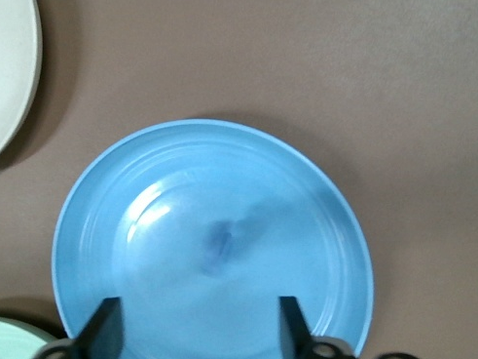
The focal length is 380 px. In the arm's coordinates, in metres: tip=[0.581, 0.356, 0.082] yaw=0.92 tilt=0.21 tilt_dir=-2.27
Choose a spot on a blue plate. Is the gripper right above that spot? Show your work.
Blue plate: at (200, 221)
Where the gripper would land: (229, 259)
Offset right in the picture ≈ -0.018 m
Offset up in the picture ≈ 0.023 m
Picture right, in the arm's axes = (cos(yaw), sin(yaw)) = (cos(0.92), sin(0.92)) = (0.606, 0.796)
Picture up, in the arm's axes = (-sin(yaw), cos(yaw)) = (-0.796, 0.606)
Move = offset right × picture right + offset up × picture up = -0.018 × (0.606, 0.796) + 0.023 × (-0.796, 0.606) = (-0.029, 0.000) m
Target = tip + move = (0.581, 0.356) + (-0.029, 0.000) = (0.552, 0.356) m
Length of the move = √((-0.029)² + 0.000²) = 0.029 m
Lined up (within 0.02 m)? 0.029 ≥ 0.02, so no
